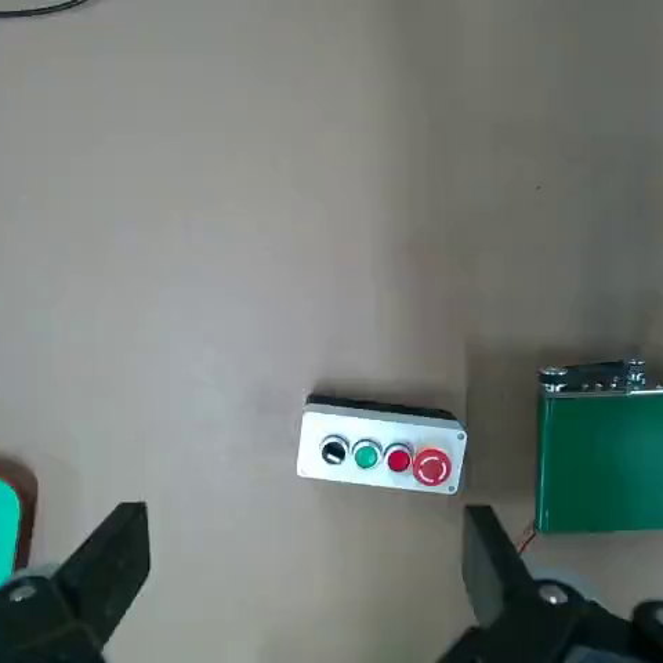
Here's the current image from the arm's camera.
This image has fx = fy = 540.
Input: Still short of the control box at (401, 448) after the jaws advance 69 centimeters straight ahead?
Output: Nope.
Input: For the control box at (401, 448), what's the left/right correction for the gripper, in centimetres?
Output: Right 6.6 centimeters.
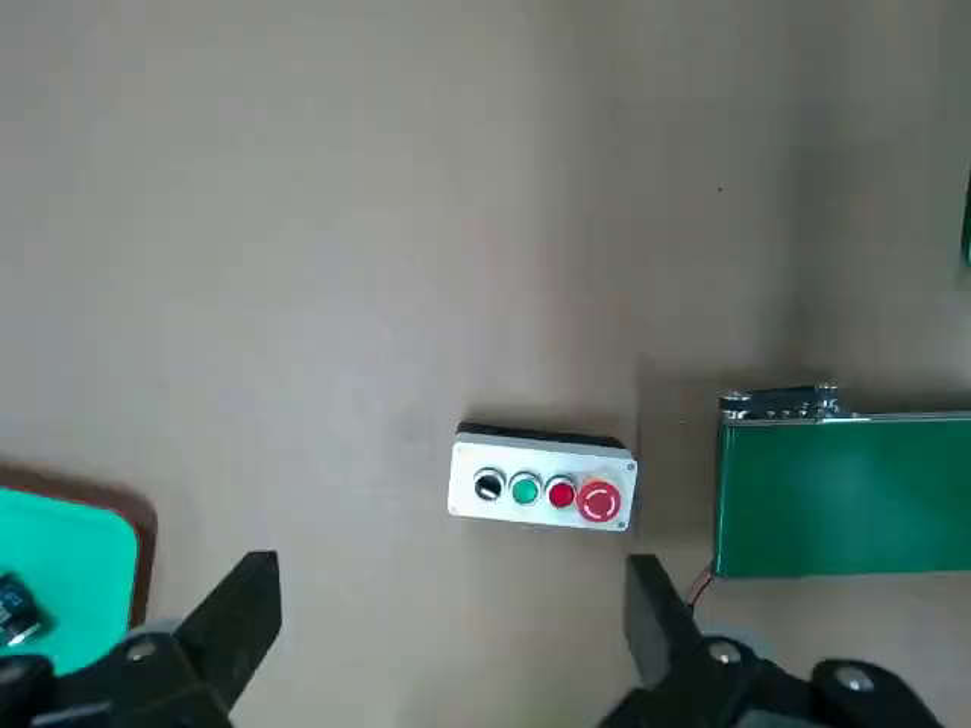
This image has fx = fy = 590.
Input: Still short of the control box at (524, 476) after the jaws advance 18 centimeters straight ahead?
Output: Yep.
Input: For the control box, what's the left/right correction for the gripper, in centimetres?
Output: Right 3.5 centimeters.
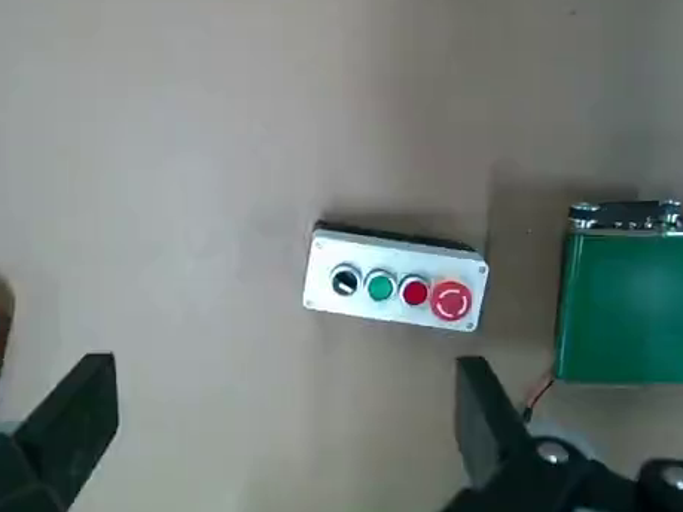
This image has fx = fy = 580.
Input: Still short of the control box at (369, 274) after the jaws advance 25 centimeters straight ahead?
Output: Yep.
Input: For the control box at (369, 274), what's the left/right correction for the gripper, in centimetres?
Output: Right 4.8 centimeters.
